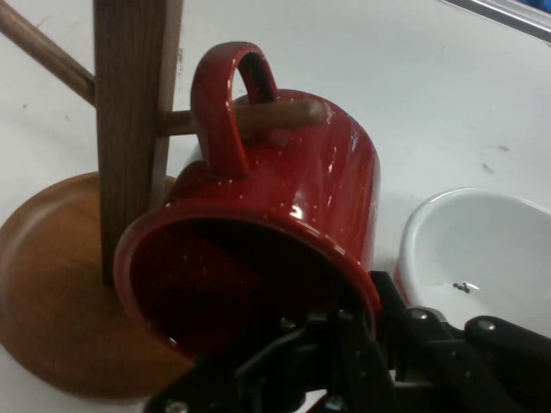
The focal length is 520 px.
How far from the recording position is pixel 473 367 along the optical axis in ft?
0.348

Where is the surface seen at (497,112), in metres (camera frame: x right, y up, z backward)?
(0.232, 0.098, -0.551)

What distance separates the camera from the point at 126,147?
21.4 centimetres

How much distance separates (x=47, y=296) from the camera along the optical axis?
0.299 m

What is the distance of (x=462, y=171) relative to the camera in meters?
0.475

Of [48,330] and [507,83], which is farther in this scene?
[507,83]

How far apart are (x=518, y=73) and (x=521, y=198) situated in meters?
0.317

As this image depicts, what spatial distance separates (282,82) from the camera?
496 mm

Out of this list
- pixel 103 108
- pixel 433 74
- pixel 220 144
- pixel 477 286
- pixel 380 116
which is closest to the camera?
pixel 220 144

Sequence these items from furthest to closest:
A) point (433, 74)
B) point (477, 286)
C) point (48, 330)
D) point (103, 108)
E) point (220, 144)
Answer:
1. point (433, 74)
2. point (477, 286)
3. point (48, 330)
4. point (103, 108)
5. point (220, 144)

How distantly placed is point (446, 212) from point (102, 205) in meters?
0.221

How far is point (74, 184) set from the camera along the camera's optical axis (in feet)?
1.138

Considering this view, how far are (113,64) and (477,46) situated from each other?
55.8 cm

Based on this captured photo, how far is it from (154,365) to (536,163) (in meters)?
0.409

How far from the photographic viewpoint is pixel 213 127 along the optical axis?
14.0 centimetres

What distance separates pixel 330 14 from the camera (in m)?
0.599

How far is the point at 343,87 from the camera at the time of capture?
1.686 feet

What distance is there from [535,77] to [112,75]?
57.2cm

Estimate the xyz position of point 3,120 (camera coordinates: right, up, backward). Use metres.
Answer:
(-0.199, 0.062, -0.385)

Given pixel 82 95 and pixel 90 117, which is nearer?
pixel 82 95

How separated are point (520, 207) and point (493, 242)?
30mm

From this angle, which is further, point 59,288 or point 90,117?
point 90,117

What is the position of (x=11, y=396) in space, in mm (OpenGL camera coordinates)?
(-136, -98, -270)
